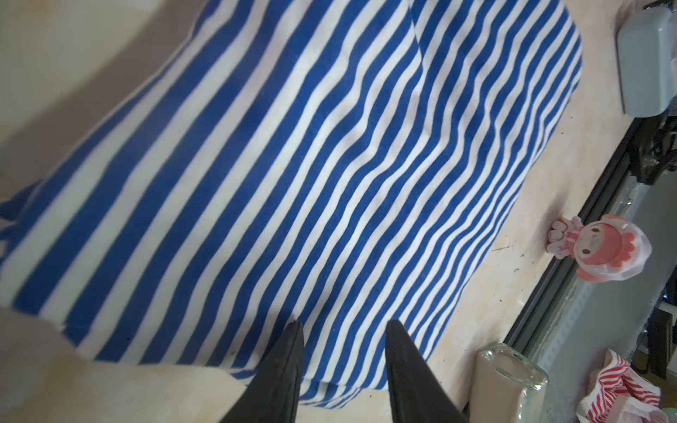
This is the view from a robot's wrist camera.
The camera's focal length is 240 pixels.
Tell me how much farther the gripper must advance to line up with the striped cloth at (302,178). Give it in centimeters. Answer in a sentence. The forward offset of the striped cloth at (302,178) from the gripper's fingertips along the gripper's axis is 2.3 centimeters.
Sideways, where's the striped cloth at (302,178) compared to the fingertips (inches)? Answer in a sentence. For the fingers to line up with the striped cloth at (302,178), the hand should shift 0.6 inches to the left.
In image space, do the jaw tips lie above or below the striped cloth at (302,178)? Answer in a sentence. In the camera image, the jaw tips are below the striped cloth at (302,178).
